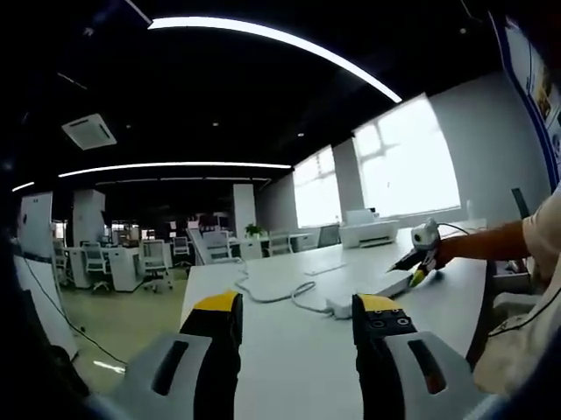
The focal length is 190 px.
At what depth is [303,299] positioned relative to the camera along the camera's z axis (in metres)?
0.440

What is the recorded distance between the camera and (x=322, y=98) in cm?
247.4

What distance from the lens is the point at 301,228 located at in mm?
4992

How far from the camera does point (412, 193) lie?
93.35 inches

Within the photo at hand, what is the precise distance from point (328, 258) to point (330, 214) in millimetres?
3095

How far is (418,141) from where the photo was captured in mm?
2180

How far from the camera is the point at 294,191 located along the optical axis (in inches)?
208.07

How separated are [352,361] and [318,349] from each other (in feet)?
0.199

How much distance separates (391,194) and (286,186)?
11.475 ft

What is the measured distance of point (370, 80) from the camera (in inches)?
66.32

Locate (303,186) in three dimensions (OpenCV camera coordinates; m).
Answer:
(0.267, -0.622, 4.889)

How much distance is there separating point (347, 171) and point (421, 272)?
11.058ft

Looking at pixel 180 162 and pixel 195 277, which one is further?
pixel 180 162

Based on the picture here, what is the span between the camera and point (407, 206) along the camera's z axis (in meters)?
2.466

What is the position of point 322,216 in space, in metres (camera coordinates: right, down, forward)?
(0.664, 0.151, 4.272)

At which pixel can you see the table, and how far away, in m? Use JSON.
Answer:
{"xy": [289, 367], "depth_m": 0.175}

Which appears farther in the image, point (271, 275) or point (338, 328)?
point (271, 275)

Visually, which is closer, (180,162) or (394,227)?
(394,227)

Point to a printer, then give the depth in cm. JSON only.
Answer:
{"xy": [368, 233], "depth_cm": 121.0}

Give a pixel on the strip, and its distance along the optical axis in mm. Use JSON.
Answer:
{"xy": [339, 308], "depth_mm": 304}
